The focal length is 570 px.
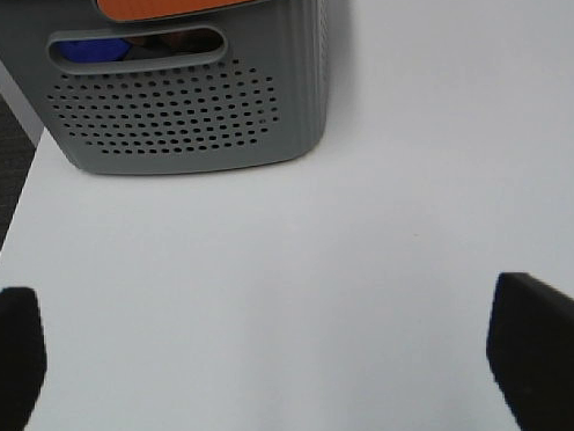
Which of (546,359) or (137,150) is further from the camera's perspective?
(137,150)

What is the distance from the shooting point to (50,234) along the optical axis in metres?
0.462

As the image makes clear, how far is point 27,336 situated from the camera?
112 millimetres

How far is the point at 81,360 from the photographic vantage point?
395mm

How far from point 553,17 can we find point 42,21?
1.537ft

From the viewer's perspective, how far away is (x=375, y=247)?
42.4cm

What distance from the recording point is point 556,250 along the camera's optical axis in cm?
40.8

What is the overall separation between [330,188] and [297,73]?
0.103 meters

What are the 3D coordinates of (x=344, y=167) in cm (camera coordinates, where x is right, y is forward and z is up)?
(4.7, 47.3, 4.0)

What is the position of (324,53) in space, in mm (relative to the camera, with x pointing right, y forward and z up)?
(31, 456, 131)

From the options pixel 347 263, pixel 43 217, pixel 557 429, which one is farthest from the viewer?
pixel 43 217

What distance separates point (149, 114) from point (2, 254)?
0.169 metres

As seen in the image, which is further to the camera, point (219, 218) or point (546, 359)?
point (219, 218)

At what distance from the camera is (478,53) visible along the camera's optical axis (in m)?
0.539

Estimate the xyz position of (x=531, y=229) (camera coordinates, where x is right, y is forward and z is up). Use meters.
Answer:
(0.174, 0.420, -0.010)

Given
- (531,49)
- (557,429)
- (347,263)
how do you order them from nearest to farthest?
1. (557,429)
2. (347,263)
3. (531,49)

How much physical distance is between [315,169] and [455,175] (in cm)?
11.0

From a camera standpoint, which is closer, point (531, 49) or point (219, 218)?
point (219, 218)

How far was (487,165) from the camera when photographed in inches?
18.07

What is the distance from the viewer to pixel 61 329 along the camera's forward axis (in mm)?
410

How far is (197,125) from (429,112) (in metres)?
0.207

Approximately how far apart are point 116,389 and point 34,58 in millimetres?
227

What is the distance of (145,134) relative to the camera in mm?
438
